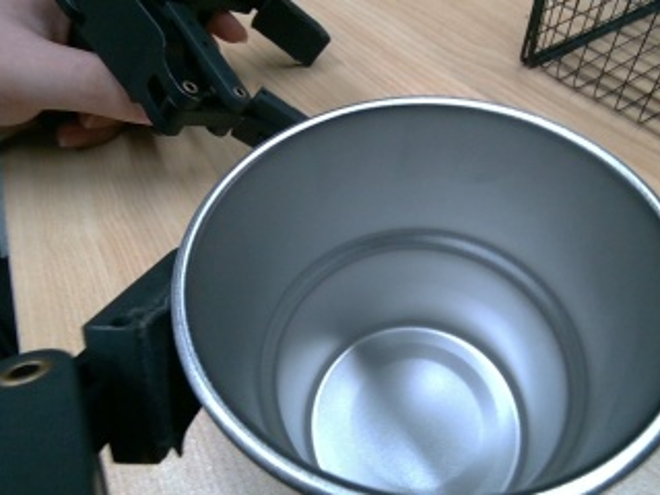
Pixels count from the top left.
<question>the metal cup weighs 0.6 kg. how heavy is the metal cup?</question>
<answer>0.6 kg</answer>
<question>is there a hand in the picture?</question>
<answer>yes, there's a hand in view.</answer>
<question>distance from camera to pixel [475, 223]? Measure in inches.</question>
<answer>3.8</answer>
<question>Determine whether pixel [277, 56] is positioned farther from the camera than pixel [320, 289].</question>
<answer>yes</answer>
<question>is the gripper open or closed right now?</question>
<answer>it's open, with its fingers spread around the metal cup.</answer>
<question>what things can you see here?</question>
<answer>i can see a metal cup, a black wire mesh object, a hand, black gripper parts and a wooden table.</answer>
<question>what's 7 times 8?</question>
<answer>it's 56</answer>
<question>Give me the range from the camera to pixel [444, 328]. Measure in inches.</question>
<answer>4.5</answer>
